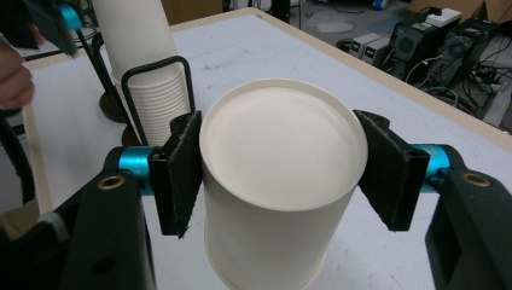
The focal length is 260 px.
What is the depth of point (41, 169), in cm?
31.9
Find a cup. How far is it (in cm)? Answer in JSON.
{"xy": [280, 181], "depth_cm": 8.7}
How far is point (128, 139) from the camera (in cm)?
33.8
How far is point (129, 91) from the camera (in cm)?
25.4
